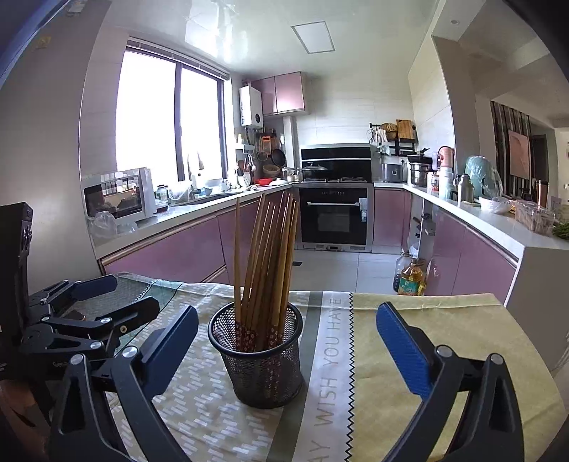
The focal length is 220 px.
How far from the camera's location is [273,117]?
2.719 meters

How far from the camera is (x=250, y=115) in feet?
7.646

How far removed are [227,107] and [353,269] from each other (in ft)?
7.462

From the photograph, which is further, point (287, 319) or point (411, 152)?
point (411, 152)

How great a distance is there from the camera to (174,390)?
189 millimetres

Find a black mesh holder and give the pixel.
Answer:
[260,366]

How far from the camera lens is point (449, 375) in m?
0.045

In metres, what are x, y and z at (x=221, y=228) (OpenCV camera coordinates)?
(-0.370, -0.015, 1.260)

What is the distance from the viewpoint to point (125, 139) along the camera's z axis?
3.736 feet

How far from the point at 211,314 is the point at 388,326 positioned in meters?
0.324

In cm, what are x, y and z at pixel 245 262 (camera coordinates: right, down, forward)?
(-28.4, 22.6, 154.3)

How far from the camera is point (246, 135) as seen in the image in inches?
96.29

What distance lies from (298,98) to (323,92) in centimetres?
41.8

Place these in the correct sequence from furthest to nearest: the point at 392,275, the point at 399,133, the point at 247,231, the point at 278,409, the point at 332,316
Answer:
the point at 399,133 > the point at 392,275 > the point at 247,231 > the point at 332,316 > the point at 278,409

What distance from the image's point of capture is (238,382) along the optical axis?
0.171 m

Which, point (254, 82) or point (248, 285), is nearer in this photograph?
point (248, 285)

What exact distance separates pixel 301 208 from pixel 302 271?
75.6 centimetres

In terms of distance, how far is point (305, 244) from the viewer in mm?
2599
